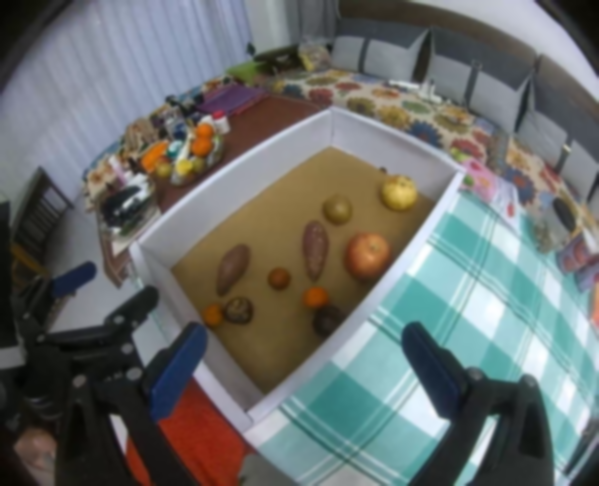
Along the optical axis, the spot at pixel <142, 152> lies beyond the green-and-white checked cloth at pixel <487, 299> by 51.3 cm.
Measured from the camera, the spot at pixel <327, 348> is 20.4 cm away.
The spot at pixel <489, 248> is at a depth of 33.6 cm.
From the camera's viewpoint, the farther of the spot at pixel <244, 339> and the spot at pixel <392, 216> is the spot at pixel <392, 216>.
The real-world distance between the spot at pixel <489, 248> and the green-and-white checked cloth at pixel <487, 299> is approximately 11.1 cm.
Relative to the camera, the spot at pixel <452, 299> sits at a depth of 30.5 cm.
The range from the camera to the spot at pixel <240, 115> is 81.7 cm.
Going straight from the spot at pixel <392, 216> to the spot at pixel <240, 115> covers 80.1 cm.
